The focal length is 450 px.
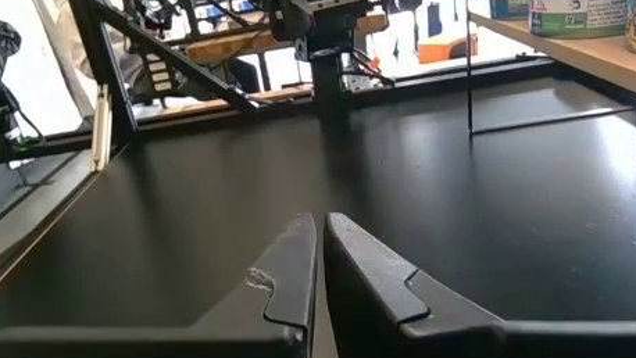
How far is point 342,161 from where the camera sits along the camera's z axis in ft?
1.812

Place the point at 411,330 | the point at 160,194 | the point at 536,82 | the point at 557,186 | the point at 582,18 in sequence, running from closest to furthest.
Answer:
the point at 411,330 < the point at 582,18 < the point at 557,186 < the point at 160,194 < the point at 536,82

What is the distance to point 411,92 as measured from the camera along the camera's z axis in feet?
2.460

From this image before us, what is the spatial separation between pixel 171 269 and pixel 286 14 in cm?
32.2

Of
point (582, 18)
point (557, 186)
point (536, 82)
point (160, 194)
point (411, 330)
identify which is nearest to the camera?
point (411, 330)

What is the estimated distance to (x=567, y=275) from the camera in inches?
12.84

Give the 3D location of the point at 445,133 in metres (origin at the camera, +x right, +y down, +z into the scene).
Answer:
(0.159, -0.057, 0.577)

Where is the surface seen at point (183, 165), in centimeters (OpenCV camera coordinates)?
(-18.8, -1.9, 61.9)

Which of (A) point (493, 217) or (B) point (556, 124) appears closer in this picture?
(A) point (493, 217)

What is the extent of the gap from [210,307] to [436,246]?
18.7 centimetres

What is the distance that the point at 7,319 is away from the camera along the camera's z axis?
36.5 centimetres

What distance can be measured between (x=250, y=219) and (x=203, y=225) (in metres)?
0.050

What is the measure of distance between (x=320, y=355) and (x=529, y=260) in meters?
0.172

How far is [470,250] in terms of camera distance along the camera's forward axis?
1.191ft

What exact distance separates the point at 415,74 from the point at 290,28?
12.44 inches

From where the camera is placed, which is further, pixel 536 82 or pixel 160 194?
pixel 536 82

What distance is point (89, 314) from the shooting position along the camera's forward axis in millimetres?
356

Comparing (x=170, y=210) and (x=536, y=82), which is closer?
(x=170, y=210)

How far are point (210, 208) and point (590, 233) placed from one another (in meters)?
0.351

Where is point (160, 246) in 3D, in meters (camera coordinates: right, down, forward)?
(-0.155, 0.066, 0.433)

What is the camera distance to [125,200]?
542 millimetres

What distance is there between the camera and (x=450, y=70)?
76.1 centimetres

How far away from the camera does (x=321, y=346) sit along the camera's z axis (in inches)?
11.84
